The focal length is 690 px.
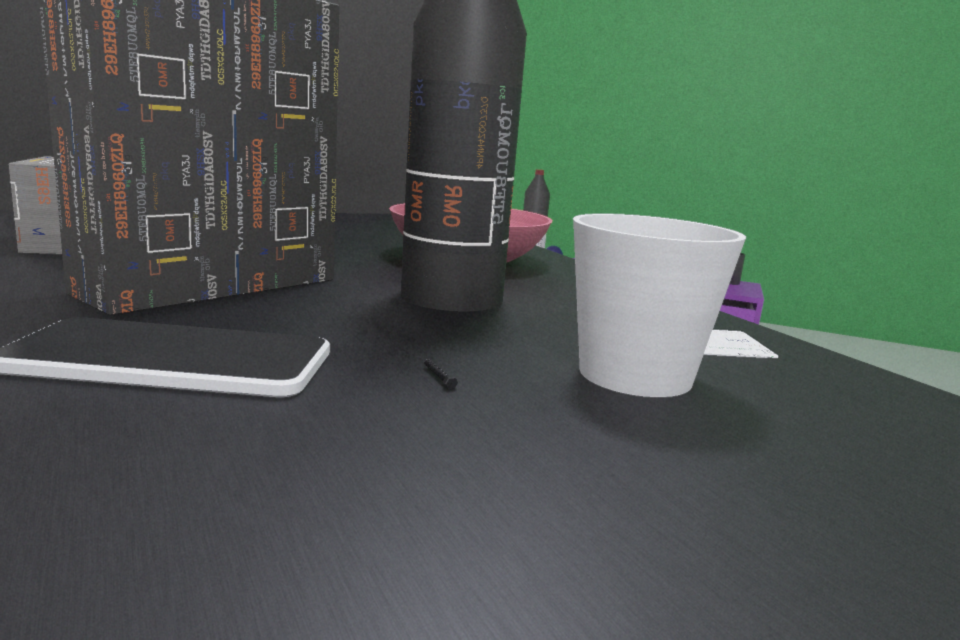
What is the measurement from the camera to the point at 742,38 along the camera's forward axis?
3369 mm

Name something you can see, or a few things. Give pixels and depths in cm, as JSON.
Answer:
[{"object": "cup", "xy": [648, 298], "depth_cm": 32.8}, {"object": "phone", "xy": [167, 356], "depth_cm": 32.9}]

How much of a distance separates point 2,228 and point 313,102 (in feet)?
1.164

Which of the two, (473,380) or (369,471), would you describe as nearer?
(369,471)

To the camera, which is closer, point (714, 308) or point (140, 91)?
point (714, 308)

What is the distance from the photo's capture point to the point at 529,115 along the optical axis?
379.0 centimetres

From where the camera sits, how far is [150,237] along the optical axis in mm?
416

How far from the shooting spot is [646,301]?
329mm

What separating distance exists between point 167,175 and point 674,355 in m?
0.311

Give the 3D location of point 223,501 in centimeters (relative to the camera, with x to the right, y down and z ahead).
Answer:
(-8.5, 6.0, 22.8)

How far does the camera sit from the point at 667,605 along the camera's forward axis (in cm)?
19.5

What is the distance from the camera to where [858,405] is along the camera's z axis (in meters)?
0.362

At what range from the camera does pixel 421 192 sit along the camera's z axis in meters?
0.464

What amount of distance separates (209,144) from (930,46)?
3.670 meters

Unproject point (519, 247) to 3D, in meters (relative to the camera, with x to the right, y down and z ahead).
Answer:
(0.035, -0.064, 0.609)

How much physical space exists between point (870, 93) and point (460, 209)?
11.463 ft

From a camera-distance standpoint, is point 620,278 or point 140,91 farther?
point 140,91

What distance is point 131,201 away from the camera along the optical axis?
15.84 inches
